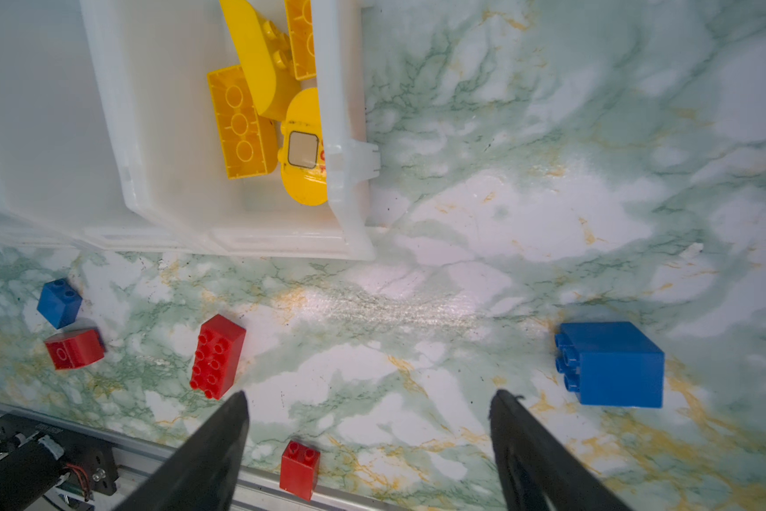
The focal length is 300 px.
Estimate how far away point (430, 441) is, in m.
0.239
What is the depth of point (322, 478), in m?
0.280
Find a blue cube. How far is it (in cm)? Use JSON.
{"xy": [60, 300], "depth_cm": 30.2}
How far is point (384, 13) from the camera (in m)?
0.180
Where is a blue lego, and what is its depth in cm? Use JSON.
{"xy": [610, 362], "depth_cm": 16.0}
